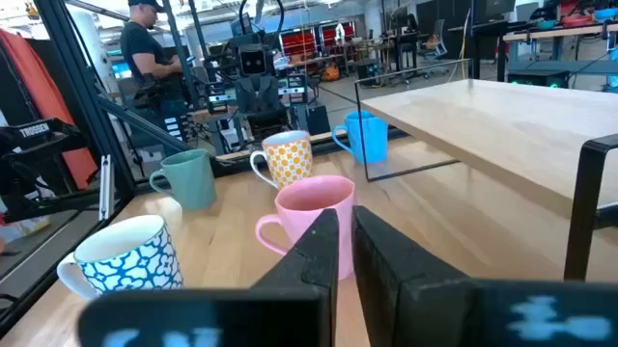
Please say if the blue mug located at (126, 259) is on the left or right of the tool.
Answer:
Left.
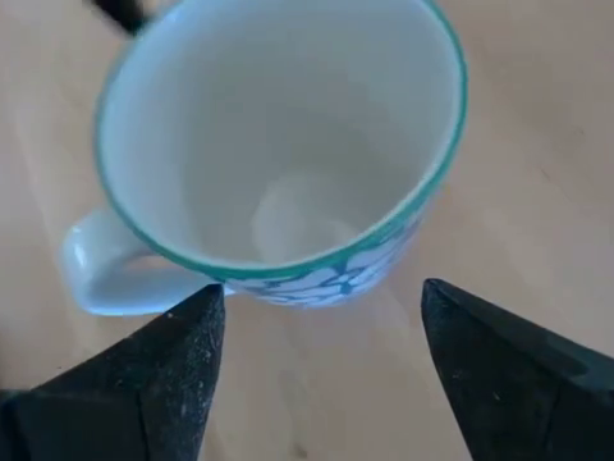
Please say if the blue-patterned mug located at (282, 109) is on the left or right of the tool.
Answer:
Left.
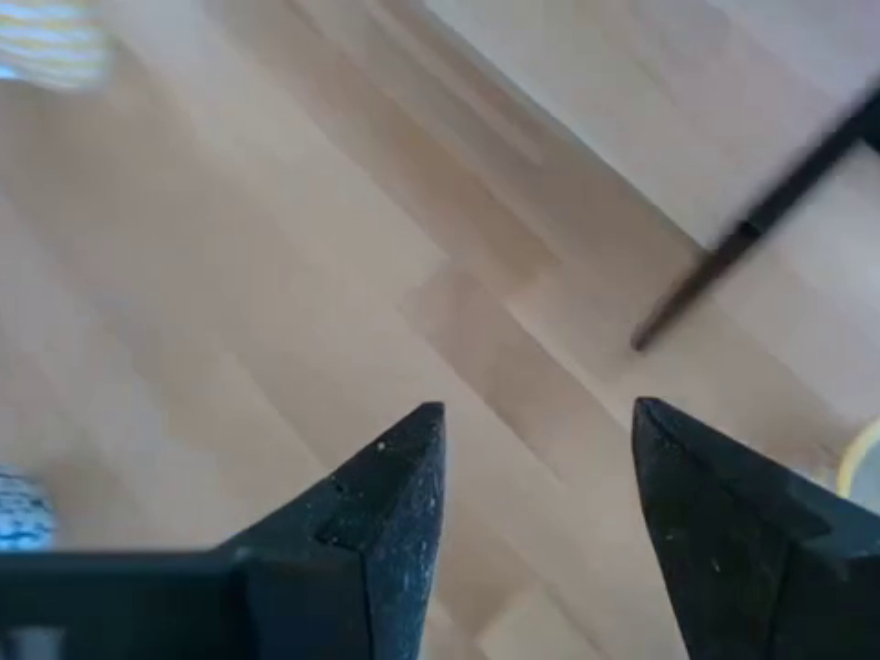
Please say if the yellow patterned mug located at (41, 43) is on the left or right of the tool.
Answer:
Left.
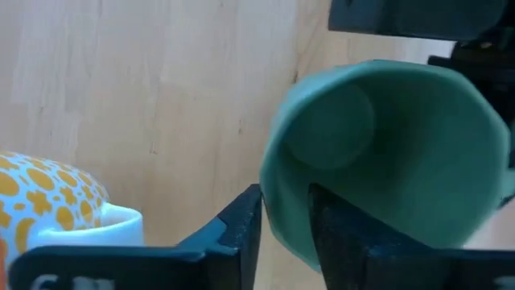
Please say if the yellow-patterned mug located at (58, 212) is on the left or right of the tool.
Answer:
Left.
